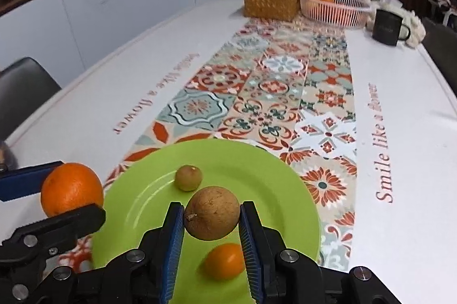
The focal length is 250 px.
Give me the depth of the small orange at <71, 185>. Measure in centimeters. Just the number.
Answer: 12
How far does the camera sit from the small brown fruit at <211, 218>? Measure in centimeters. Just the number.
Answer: 10
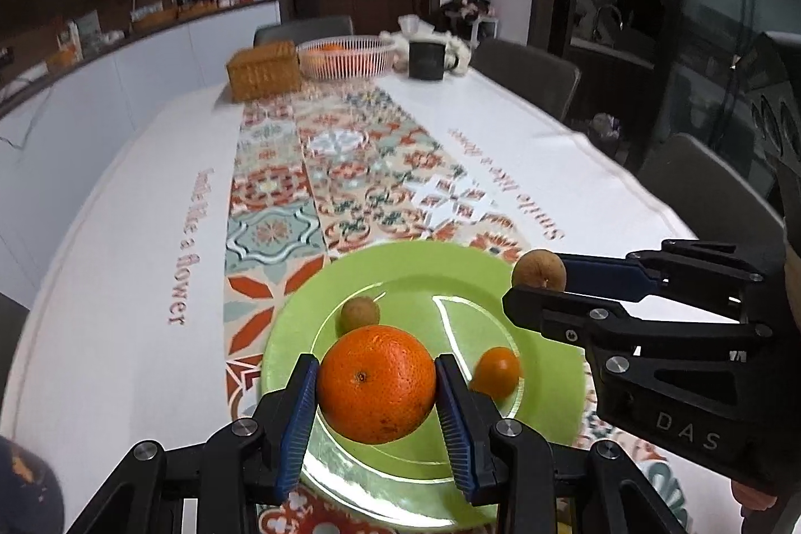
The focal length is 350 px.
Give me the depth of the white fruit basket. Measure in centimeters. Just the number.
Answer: 67
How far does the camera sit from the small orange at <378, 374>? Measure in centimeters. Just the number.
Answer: 10
